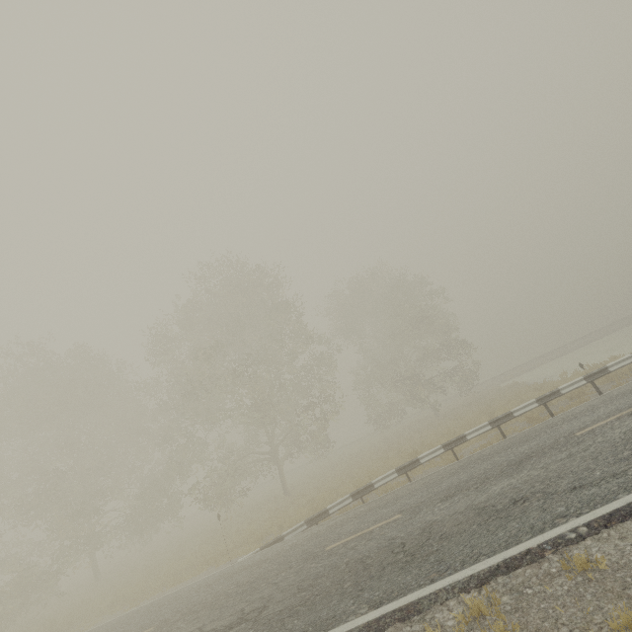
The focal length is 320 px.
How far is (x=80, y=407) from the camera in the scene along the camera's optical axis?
79.8ft

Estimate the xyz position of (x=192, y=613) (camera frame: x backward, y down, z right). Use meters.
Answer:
(-8.36, 7.88, -3.28)

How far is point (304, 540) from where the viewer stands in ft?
34.0

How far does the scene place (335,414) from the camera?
23.5 m

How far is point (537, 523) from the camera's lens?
5434mm

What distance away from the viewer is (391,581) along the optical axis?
571 centimetres

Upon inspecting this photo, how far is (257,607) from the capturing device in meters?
6.99

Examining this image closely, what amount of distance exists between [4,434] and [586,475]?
3355cm

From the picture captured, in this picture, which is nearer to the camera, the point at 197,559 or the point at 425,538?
the point at 425,538

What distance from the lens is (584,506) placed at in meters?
5.34

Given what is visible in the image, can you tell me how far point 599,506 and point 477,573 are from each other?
231 centimetres

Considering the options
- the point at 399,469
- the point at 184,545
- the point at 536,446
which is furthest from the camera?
the point at 184,545

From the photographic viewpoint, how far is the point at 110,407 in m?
26.0

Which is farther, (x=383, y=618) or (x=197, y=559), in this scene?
(x=197, y=559)

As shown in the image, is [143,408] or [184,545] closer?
[184,545]

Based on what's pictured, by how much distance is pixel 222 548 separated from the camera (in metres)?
15.2

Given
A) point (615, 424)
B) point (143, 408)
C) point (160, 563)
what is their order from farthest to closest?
point (143, 408), point (160, 563), point (615, 424)

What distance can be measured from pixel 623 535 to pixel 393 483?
32.3 feet

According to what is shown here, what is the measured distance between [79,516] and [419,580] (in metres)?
22.4

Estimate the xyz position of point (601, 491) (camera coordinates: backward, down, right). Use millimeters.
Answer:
(-5508, 3055, 4983)
